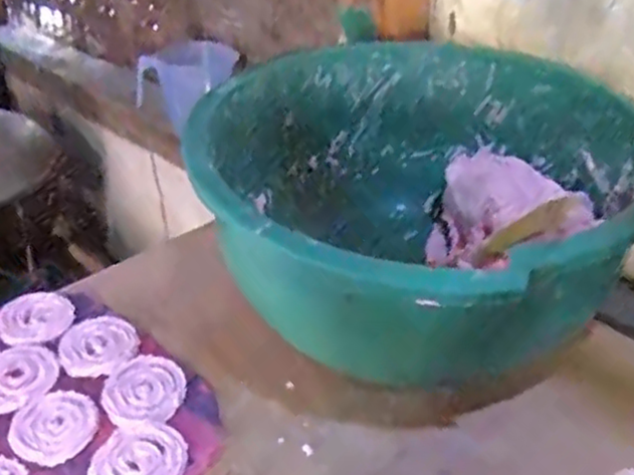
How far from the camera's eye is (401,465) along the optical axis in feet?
2.013

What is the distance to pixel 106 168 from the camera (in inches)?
61.25

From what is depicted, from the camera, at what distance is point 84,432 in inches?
24.38

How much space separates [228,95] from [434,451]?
40.5cm

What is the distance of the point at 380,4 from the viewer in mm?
917

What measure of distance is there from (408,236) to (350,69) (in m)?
0.206

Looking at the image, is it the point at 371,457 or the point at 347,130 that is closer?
the point at 371,457

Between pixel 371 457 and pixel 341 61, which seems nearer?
pixel 371 457

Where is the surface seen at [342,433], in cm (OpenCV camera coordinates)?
(2.2, 17.1, 62.8)

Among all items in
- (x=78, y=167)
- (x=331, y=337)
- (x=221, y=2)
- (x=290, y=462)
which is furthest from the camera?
(x=78, y=167)

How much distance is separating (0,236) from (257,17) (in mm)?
671

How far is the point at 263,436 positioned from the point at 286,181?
1.115 ft

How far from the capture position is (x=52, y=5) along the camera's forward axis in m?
1.858

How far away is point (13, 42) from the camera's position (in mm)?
2052

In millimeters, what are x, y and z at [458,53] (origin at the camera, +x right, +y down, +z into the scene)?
(165, -214, 854)

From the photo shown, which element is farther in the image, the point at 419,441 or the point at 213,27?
the point at 213,27

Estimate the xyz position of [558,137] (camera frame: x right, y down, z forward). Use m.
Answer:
(0.271, -0.113, 0.819)

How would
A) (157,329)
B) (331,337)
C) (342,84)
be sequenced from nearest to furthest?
(331,337), (157,329), (342,84)

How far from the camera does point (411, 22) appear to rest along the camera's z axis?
928mm

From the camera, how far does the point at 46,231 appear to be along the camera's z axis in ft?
5.082

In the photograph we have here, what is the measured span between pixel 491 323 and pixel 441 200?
41.4 centimetres

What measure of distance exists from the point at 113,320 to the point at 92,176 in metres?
0.880

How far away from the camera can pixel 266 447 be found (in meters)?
0.607
